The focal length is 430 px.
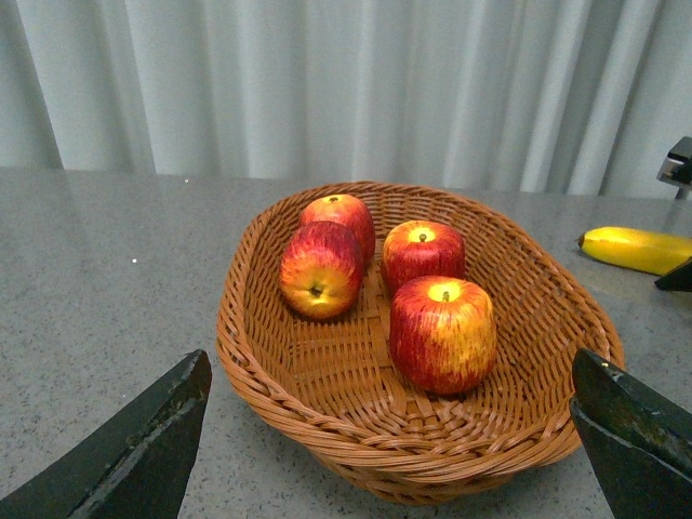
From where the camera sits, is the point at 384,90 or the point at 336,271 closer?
the point at 336,271

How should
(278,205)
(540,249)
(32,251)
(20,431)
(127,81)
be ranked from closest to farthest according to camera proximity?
(20,431) → (540,249) → (278,205) → (32,251) → (127,81)

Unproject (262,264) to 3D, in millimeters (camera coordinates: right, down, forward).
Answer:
(-66, -1, 342)

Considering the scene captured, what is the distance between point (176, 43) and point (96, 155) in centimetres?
22.5

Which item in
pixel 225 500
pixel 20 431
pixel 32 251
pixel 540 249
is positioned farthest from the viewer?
pixel 32 251

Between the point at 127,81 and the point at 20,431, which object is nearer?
the point at 20,431

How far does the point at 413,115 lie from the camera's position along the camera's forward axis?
2.154 ft

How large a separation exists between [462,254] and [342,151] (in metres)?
0.388

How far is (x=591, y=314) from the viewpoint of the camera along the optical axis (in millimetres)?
261

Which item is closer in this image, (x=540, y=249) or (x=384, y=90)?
(x=540, y=249)

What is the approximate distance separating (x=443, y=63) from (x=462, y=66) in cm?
3.1

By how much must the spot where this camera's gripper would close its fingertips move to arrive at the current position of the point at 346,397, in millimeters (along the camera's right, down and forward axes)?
(-8, 62, 171)

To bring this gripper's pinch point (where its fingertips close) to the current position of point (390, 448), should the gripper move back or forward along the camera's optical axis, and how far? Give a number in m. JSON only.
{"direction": "forward", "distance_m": 0.076}

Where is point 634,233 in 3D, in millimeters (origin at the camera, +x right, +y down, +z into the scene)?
(304, -35, 451)

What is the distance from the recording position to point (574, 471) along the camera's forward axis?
9.53 inches

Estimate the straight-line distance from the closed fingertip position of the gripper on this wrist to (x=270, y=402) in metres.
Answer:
0.109

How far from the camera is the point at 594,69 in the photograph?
60.0cm

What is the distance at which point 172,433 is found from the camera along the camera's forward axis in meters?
0.080

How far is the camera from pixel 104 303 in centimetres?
37.4

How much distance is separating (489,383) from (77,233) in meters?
0.469

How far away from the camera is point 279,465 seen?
24.1 centimetres

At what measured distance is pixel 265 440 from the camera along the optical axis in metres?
0.255

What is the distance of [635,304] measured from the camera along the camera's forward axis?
39.8 centimetres

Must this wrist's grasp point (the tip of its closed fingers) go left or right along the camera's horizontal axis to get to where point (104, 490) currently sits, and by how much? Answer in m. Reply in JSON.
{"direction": "left", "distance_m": 0.044}

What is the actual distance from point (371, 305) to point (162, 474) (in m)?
0.294

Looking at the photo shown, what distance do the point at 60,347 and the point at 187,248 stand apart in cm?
17.1

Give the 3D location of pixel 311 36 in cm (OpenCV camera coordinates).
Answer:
(-4.8, -32.7, 61.0)
